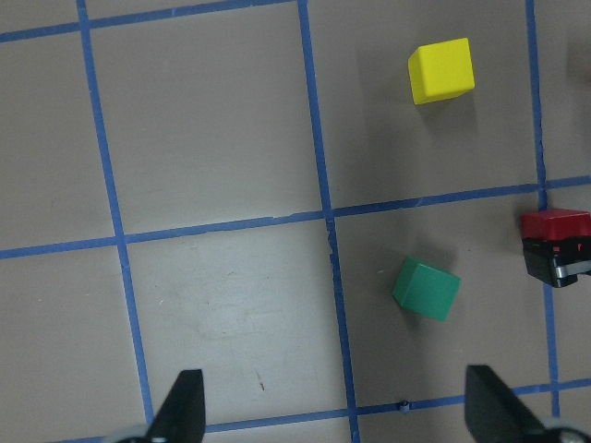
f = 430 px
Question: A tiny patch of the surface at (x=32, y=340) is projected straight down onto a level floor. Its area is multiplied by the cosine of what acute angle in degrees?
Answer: 0

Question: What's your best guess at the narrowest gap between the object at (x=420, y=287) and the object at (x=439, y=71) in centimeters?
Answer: 16

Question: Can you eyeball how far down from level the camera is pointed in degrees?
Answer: 84

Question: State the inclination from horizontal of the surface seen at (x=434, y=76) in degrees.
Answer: 5

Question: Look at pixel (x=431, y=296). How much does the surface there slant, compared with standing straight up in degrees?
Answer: 89

